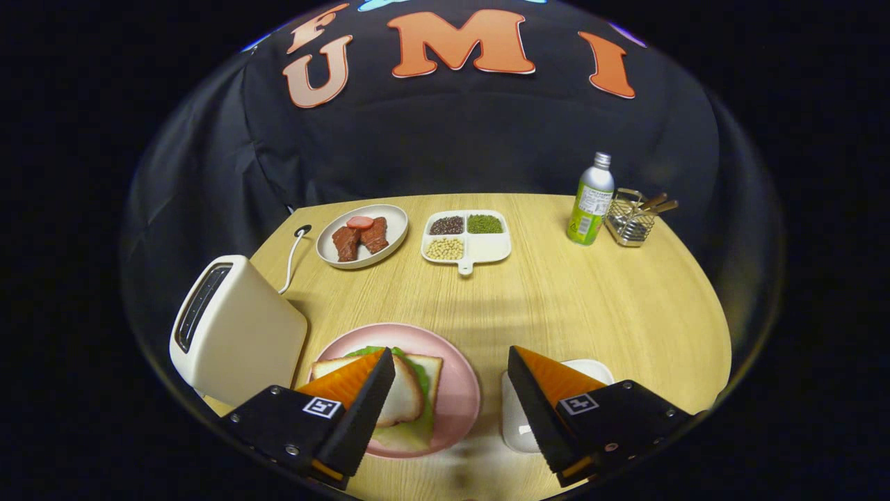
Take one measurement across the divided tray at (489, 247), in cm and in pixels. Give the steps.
Real size ≈ 16.4 cm
Opposite edges: (421, 242), (511, 242)
Size in pixels = 511 - 421 = 90 px
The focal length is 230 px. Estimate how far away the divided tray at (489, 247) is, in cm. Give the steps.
Depth = focal length · real size / size in pixels = 230 · 16.4 / 90 = 41.9 cm
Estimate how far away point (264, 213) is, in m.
0.669
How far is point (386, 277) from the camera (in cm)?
37.2
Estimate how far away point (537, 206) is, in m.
0.526
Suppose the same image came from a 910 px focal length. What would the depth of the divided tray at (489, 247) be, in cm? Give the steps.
Depth = focal length · real size / size in pixels = 910 · 16.4 / 90 = 165.8 cm
